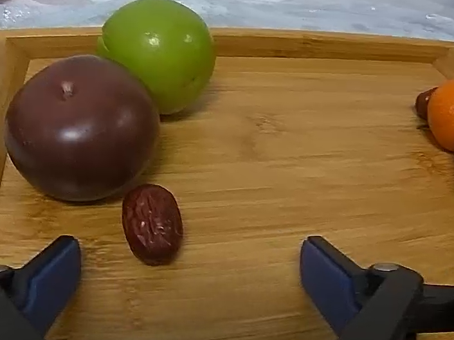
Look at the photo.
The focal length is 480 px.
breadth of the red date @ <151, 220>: 2 cm
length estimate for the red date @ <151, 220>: 3 cm
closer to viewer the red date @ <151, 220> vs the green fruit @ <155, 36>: The red date
